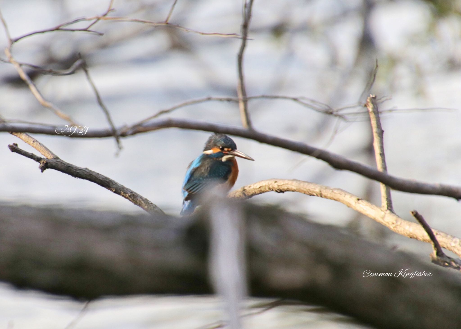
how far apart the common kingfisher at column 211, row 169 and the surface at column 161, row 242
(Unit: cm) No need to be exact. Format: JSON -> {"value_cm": 57}
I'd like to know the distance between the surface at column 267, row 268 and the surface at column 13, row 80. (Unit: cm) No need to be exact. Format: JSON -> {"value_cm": 106}
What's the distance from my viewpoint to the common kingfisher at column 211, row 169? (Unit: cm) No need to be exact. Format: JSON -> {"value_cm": 103}
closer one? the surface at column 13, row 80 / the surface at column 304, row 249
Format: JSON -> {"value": "surface at column 304, row 249"}
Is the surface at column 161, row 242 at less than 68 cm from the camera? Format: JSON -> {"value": true}
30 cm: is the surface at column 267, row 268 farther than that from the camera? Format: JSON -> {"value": true}
